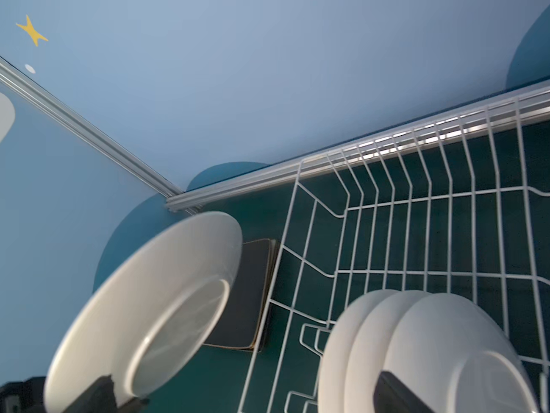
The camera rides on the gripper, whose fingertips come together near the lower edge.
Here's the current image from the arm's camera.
The Euclidean distance from the gripper fingertips to the top round plate at column 144, row 323 is 12 centimeters.
The Euclidean distance from the gripper fingertips to the dish rack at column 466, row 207 is 44 centimeters.
